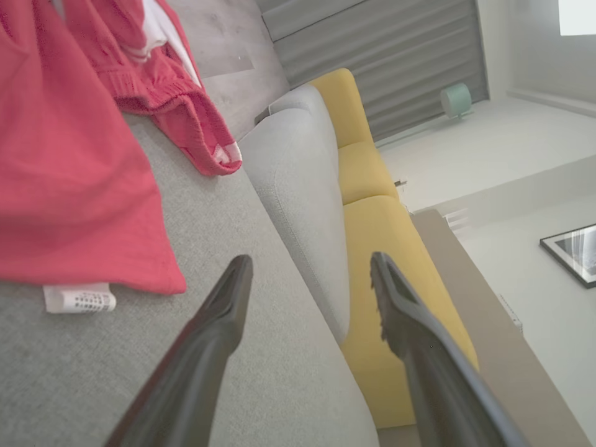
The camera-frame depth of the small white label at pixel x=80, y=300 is 0.15 m.
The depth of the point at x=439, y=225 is 1.82 m.
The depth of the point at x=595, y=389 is 1.00 m.
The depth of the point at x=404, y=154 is 2.99 m.
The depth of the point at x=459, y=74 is 3.36 m.
